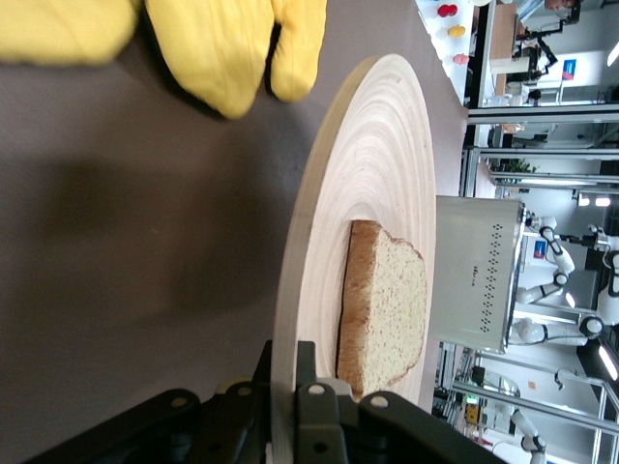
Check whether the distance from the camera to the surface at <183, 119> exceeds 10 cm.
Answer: yes
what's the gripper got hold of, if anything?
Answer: the edge of a round wooden board
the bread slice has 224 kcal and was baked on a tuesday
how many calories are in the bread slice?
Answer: 224 kcal
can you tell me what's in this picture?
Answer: a sideways view of a black gripper at a round wooden board with a slice of bread on it, on a brownish table with yellow mitts and a pale toaster-like box, and robot arms in the room behind.
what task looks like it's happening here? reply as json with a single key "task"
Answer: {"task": "moving or holding a wooden plate with a slice of bread on it"}
